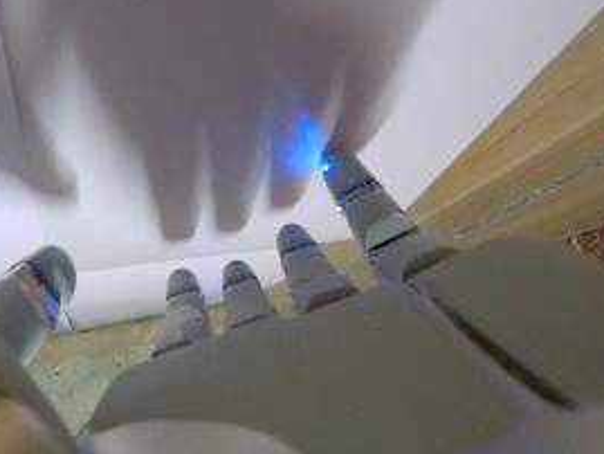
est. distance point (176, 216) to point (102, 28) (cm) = 13.9
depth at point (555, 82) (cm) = 23.5
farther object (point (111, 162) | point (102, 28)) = point (111, 162)
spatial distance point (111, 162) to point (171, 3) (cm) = 7.6
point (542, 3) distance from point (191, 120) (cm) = 10.7
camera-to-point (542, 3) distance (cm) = 17.0
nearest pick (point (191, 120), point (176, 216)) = point (191, 120)
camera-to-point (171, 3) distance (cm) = 11.0
